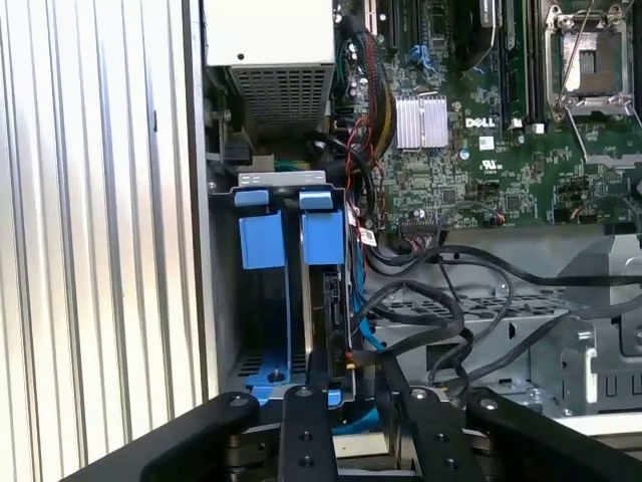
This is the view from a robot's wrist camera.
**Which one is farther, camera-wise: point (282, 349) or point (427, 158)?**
It's point (427, 158).

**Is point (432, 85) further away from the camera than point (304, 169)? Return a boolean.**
True

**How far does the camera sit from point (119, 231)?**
Depth: 0.34 meters.

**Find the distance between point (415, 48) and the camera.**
Maybe 0.33 meters.

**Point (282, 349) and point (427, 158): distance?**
It's about 0.20 meters.

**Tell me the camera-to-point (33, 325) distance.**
Roughly 0.33 meters.

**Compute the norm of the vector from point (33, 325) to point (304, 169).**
Approximately 0.27 meters.

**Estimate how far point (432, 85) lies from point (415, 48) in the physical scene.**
About 0.03 meters.

